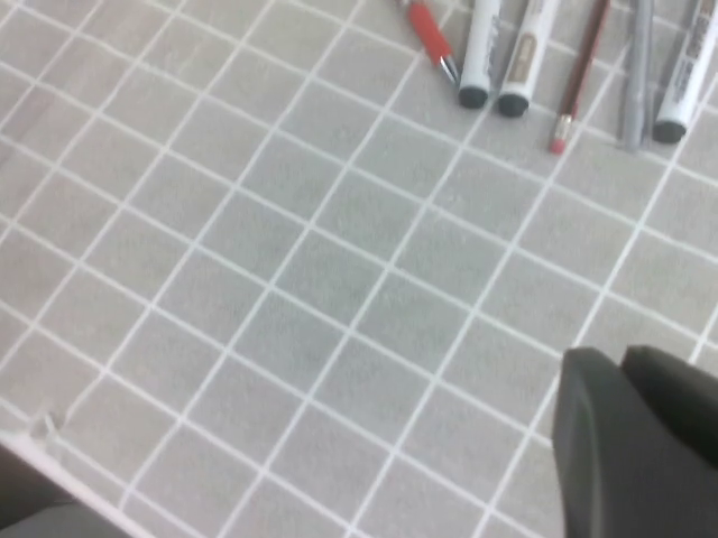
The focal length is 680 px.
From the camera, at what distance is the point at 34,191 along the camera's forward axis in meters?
0.373

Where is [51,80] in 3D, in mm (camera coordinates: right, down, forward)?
(-173, -114, 396)

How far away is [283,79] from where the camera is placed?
0.380 m

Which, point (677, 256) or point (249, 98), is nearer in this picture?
point (677, 256)

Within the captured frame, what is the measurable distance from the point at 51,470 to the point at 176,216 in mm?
138

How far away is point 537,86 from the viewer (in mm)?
363

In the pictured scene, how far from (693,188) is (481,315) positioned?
0.123 m

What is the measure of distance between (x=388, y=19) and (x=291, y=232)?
0.138 meters

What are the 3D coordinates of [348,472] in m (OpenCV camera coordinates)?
(-0.001, 0.089, 0.308)

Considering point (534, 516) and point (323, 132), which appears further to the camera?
point (323, 132)

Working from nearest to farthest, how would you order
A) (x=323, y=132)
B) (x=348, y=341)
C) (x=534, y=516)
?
(x=534, y=516)
(x=348, y=341)
(x=323, y=132)

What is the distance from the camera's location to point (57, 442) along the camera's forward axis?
0.327m

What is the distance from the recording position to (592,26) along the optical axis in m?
0.368

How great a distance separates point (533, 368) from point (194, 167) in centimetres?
20.4

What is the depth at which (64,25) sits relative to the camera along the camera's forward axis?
1.336 ft

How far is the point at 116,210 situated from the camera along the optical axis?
36.4 centimetres

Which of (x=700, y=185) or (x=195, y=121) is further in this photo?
(x=195, y=121)

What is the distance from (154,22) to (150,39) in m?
0.012

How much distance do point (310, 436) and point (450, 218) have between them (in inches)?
5.05

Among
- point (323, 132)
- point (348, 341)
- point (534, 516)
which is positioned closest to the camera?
point (534, 516)

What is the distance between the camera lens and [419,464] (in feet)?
1.004

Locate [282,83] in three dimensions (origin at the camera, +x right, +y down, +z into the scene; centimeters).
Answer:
(-3.8, -10.8, 37.9)

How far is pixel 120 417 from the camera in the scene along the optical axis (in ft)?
1.073
